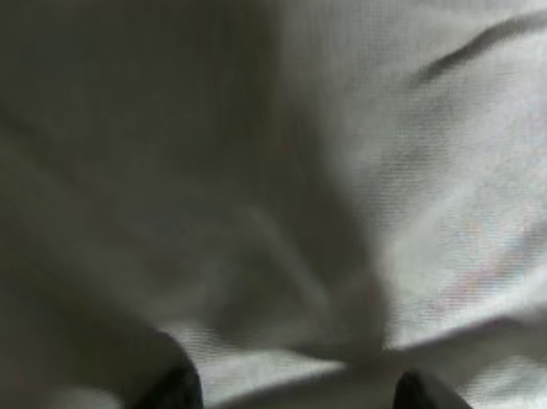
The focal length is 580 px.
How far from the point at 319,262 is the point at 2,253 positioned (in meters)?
0.047

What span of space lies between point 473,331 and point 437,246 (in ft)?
0.071

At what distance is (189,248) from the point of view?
0.089m

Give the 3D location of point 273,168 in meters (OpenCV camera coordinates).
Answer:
(0.000, -0.005, 0.086)

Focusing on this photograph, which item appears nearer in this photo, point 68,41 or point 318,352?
point 68,41

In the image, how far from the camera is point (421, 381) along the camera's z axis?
0.086 metres

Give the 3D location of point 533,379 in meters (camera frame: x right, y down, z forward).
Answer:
(0.054, 0.036, 0.117)

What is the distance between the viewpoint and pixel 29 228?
82 millimetres

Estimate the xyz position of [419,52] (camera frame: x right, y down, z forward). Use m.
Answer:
(0.022, -0.023, 0.084)

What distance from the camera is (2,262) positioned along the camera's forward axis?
0.274 ft

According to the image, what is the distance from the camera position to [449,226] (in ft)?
0.318

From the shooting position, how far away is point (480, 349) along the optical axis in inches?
4.34

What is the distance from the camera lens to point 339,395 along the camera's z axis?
105mm

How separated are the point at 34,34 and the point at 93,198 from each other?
0.075ft

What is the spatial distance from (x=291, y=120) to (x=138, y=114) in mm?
21

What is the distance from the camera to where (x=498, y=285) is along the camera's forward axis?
0.105 m

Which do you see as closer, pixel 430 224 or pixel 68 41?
pixel 68 41

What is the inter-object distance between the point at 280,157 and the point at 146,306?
0.031 m

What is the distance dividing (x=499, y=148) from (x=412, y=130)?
0.017 metres

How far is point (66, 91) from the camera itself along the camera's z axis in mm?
76

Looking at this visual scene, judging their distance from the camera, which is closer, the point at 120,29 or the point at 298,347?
the point at 120,29
